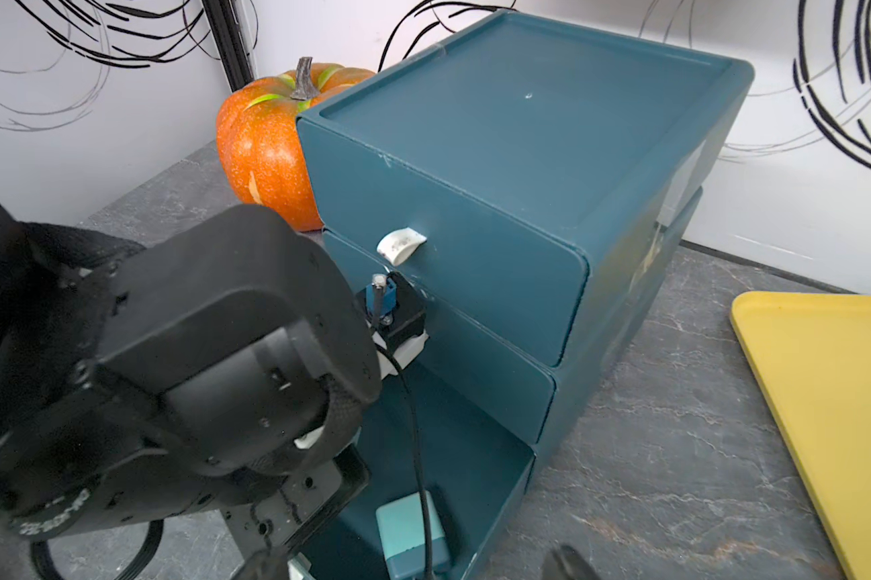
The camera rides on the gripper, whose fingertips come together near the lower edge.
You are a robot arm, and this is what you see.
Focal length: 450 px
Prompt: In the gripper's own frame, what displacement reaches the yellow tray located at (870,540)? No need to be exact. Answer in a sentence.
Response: It's 12 in right, 7 in down and 6 in forward in the gripper's frame.

